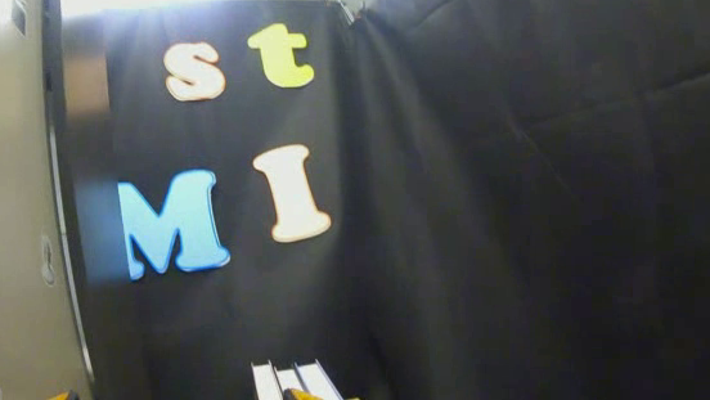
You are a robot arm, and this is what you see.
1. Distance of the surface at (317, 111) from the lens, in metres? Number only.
1.258
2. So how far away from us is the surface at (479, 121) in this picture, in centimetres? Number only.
94.2
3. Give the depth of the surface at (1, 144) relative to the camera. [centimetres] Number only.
21.5
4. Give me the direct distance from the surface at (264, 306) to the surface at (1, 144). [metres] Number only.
0.851
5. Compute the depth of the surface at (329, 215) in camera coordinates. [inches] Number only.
44.6
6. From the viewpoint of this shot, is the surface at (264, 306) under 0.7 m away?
nope
